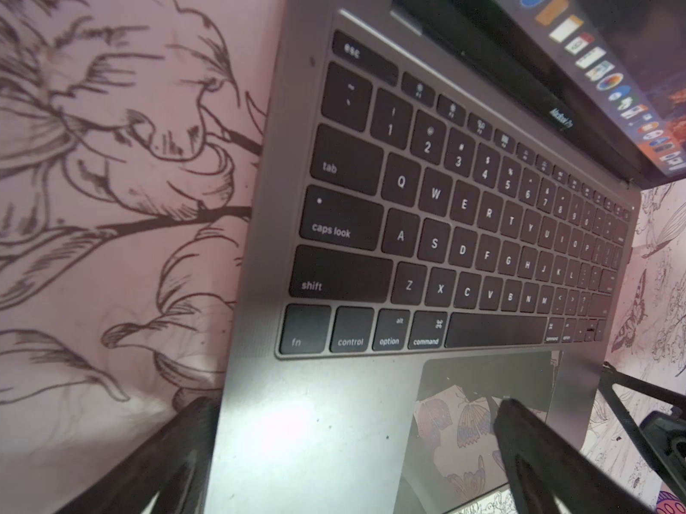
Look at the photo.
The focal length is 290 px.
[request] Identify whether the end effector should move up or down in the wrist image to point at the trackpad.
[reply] down
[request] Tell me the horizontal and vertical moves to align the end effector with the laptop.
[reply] 48 mm right, 76 mm up
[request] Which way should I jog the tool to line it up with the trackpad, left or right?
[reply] right
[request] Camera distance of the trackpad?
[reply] 156 mm
